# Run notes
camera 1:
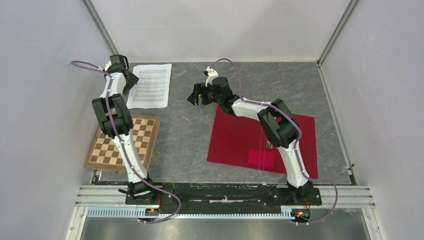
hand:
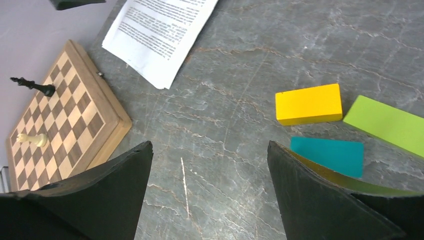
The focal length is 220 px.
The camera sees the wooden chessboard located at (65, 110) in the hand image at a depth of 38.1 cm.
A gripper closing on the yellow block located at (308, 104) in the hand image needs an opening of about 3.1 cm.
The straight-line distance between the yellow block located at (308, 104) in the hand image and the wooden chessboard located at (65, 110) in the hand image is 39.6 cm.
